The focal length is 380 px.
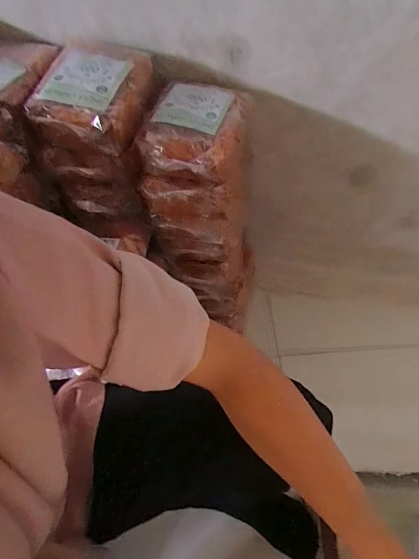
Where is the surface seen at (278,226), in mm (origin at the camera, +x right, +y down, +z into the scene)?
(149, -114, 808)

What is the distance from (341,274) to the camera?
2.919ft

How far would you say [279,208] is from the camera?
30.15 inches

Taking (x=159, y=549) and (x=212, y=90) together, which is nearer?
(x=212, y=90)

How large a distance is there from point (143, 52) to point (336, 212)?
1.497ft

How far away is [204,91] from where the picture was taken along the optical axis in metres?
0.531

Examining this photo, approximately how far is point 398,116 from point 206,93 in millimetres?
303

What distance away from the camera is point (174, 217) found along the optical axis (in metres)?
0.546

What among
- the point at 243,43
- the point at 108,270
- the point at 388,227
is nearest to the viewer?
the point at 108,270

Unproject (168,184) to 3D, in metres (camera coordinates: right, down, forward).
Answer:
(-0.055, -0.128, 0.505)

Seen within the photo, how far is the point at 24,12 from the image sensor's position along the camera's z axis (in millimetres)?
540

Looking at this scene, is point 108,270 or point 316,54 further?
point 316,54

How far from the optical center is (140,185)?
517 millimetres

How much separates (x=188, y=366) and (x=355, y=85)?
51.1 cm

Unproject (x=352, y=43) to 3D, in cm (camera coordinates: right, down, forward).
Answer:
(19.7, -32.5, 51.6)

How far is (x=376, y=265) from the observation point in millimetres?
848

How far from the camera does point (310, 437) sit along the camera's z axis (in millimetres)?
297

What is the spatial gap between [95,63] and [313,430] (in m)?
0.502

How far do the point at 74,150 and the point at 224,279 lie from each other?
1.025ft

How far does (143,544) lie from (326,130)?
72.6cm

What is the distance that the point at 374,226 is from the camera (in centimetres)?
77.0

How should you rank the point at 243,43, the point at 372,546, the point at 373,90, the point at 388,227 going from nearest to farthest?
the point at 372,546 < the point at 243,43 < the point at 373,90 < the point at 388,227
